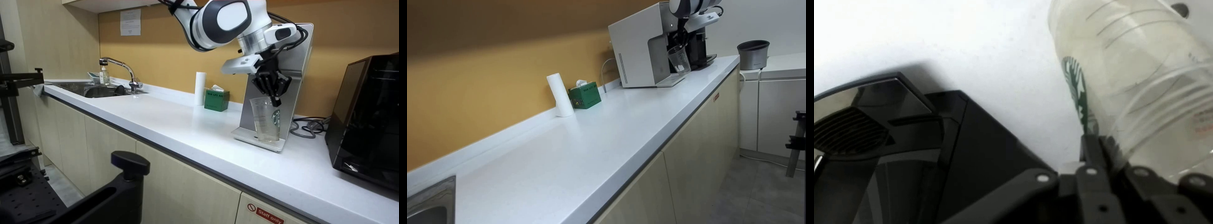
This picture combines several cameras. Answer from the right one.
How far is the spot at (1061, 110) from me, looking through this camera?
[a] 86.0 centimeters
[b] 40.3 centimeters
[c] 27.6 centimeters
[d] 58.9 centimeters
[b] 40.3 centimeters
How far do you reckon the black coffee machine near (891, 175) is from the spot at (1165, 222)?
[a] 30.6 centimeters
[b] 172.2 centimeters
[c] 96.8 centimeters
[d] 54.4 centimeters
[a] 30.6 centimeters
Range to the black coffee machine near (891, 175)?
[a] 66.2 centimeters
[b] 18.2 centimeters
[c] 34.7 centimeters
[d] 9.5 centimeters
[c] 34.7 centimeters
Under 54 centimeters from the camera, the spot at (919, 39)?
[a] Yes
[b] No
[a] Yes
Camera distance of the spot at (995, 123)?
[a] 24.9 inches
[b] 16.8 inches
[b] 16.8 inches
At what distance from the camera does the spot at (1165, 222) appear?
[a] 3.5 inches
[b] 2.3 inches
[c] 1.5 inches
[a] 3.5 inches
